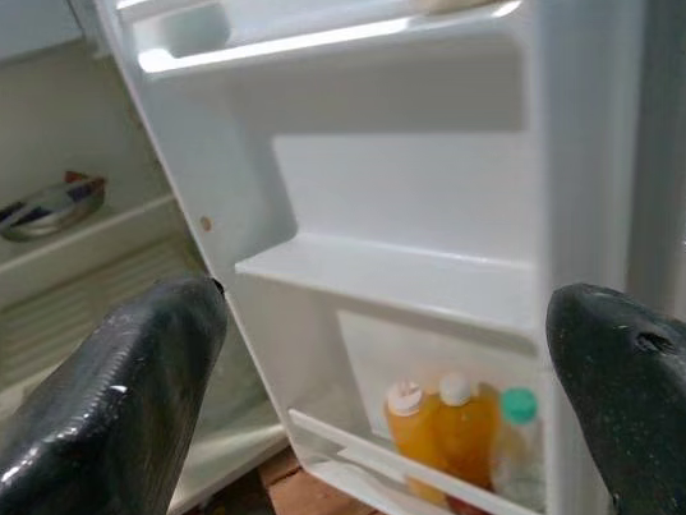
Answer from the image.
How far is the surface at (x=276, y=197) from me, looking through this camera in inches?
20.6 inches.
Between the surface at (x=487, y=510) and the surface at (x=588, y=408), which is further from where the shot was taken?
The surface at (x=487, y=510).
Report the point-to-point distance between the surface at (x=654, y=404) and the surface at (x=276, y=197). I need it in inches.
18.6 inches.
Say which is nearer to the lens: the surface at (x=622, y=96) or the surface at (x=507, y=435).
The surface at (x=622, y=96).
